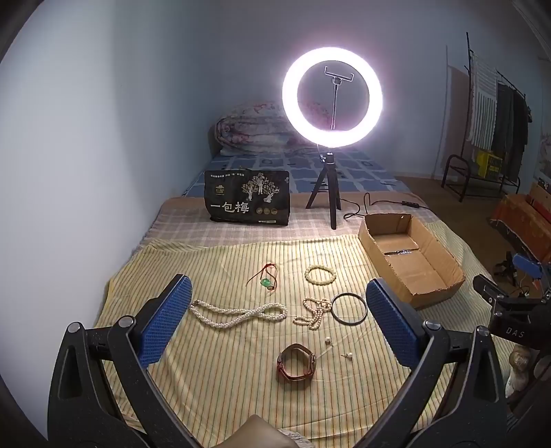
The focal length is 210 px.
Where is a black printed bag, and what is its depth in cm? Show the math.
Pixel: (247, 196)
Edge pixels: (246, 222), (247, 169)
Span in the image = sqrt((247 - 246)**2 + (222 - 169)**2) = 53 px
True span ~ 14.1 cm
Depth = focal length * true span / span in the image = 210 * 14.1 / 53 = 55.9 cm
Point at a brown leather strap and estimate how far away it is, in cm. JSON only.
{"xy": [309, 374], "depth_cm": 23.1}
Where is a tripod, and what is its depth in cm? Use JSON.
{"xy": [328, 161], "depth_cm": 53.2}
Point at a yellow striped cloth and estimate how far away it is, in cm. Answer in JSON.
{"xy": [215, 377], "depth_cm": 23.6}
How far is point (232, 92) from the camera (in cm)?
137.7
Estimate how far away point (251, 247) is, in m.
0.491
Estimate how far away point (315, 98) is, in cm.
147.3
